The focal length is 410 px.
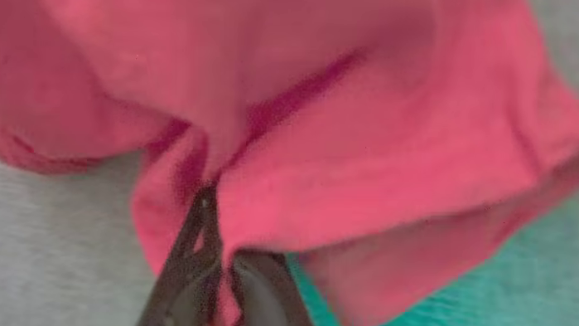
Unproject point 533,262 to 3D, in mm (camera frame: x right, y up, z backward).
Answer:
(54, -22, -100)

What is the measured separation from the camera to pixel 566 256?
0.326 feet

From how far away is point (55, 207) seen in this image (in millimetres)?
118

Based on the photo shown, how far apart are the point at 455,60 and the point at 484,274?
52 millimetres

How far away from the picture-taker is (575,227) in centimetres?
10.1

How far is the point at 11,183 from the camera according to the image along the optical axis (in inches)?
4.81

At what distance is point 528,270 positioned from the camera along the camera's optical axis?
0.327ft

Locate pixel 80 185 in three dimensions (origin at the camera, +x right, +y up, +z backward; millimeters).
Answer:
(-65, -7, -119)

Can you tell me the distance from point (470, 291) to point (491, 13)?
2.75 inches

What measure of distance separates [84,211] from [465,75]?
111 millimetres

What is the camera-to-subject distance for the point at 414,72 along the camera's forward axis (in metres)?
0.11

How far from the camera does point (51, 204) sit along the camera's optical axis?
119 mm

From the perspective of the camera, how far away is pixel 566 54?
0.11 metres

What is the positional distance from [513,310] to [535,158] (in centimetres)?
3.4
